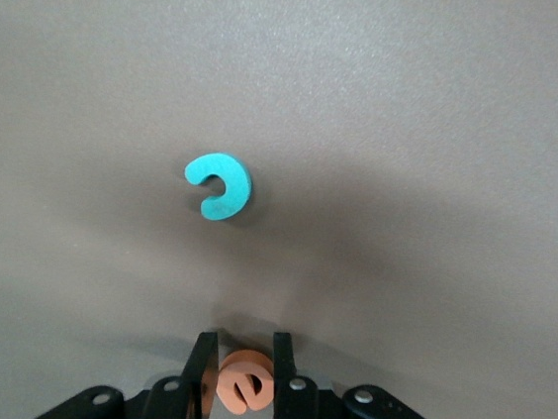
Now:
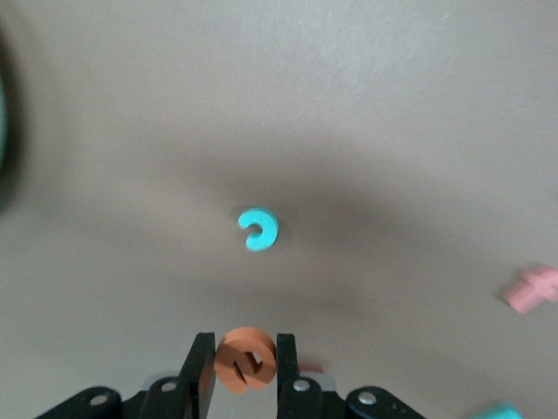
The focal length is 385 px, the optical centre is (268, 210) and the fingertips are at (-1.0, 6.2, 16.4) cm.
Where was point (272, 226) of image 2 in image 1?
[242, 180]
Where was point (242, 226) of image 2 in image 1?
[194, 180]
